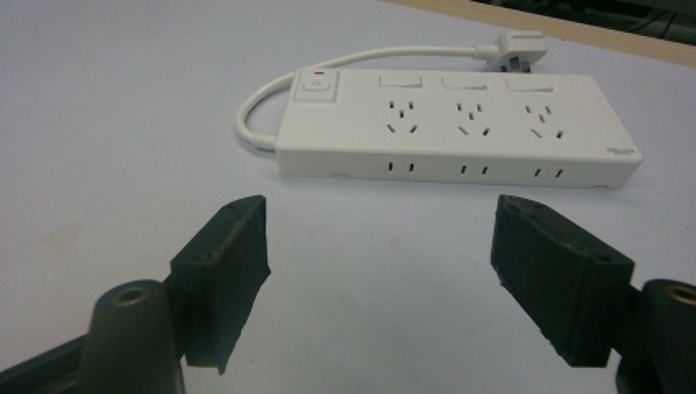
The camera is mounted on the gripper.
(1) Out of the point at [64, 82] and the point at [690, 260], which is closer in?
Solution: the point at [690, 260]
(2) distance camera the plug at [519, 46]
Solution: approx. 26.4 centimetres
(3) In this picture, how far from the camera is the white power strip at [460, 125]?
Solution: approx. 22.1 centimetres
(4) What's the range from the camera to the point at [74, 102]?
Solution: approx. 28.4 centimetres
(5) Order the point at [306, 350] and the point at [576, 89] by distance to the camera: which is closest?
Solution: the point at [306, 350]
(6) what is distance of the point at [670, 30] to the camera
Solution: approx. 148.5 centimetres
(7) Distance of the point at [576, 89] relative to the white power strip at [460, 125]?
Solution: approx. 9.3 centimetres
